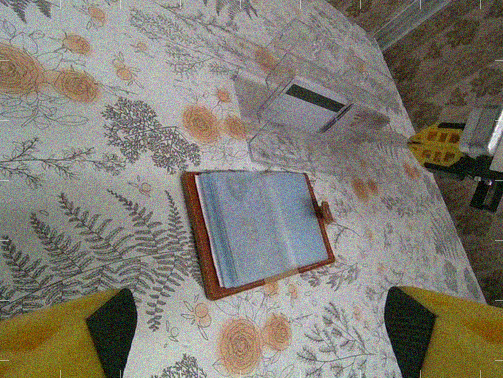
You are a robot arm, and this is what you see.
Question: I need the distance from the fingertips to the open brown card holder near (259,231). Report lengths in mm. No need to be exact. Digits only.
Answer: 178

